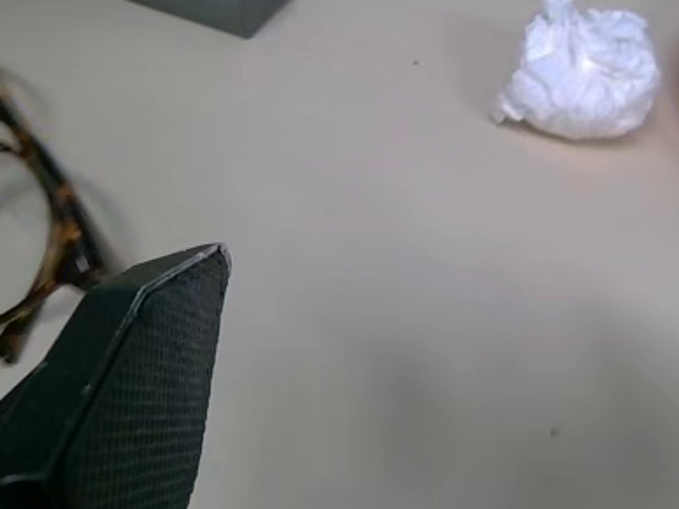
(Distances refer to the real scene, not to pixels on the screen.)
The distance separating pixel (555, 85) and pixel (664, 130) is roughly 5.5 centimetres.
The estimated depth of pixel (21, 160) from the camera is 22.9 centimetres.
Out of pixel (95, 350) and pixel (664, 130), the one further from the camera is pixel (664, 130).
